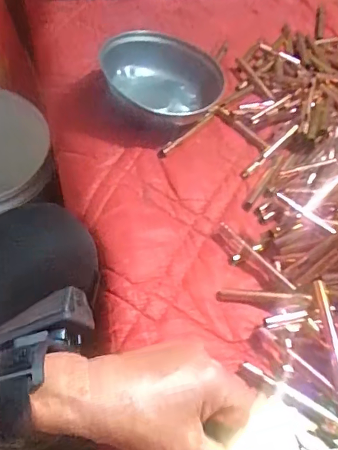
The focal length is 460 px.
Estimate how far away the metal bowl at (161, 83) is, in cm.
53.0
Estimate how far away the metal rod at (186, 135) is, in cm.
51.1
